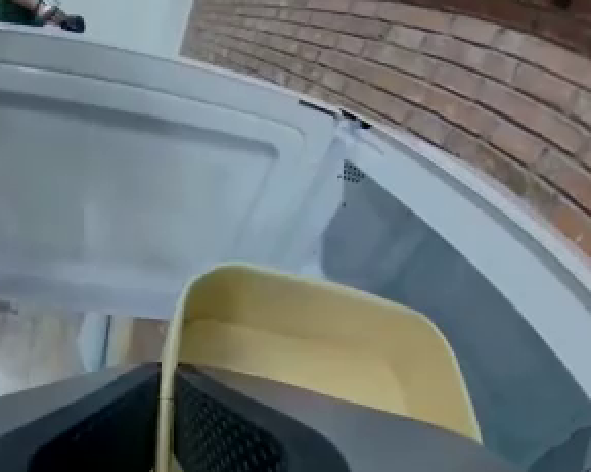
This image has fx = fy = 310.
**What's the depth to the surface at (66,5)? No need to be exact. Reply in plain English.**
From the lens, the surface at (66,5) is about 143 centimetres away.

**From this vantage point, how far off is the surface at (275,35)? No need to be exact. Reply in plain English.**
The camera is separated from the surface at (275,35) by 115 centimetres.

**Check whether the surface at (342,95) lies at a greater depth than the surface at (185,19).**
No.

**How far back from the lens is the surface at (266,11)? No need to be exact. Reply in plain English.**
From the look of it, the surface at (266,11) is 119 centimetres from the camera.

